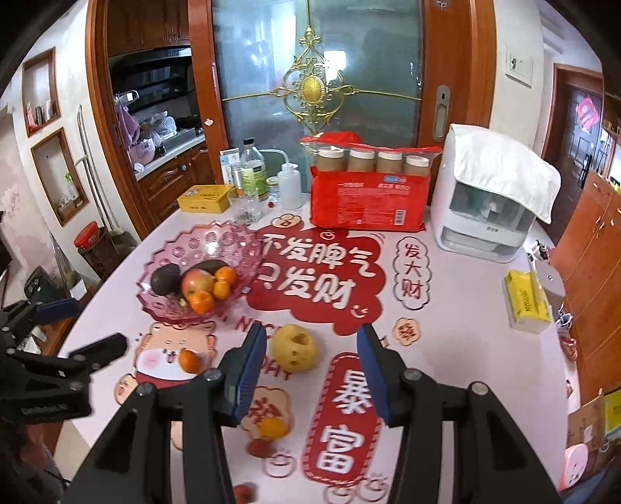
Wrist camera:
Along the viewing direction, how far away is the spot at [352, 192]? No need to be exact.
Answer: That's 51 cm.
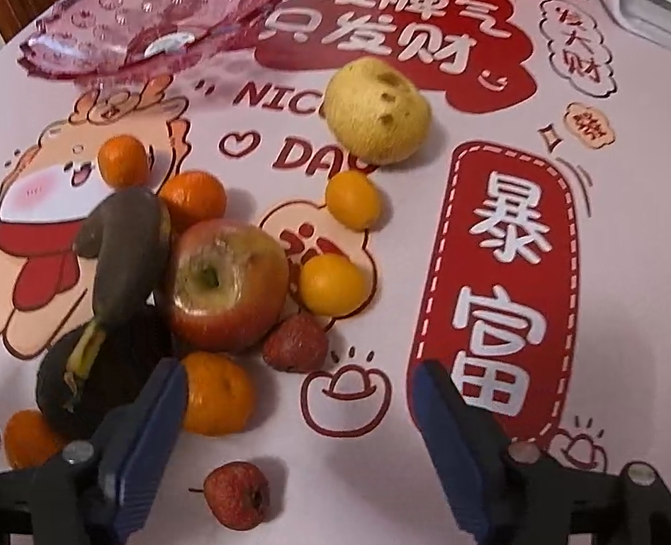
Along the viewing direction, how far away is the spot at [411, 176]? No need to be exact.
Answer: That's 28 cm.
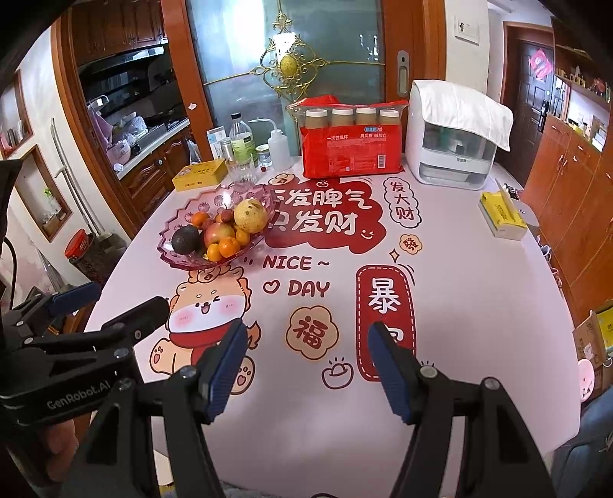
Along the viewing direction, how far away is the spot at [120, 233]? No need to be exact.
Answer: That's 118 cm.
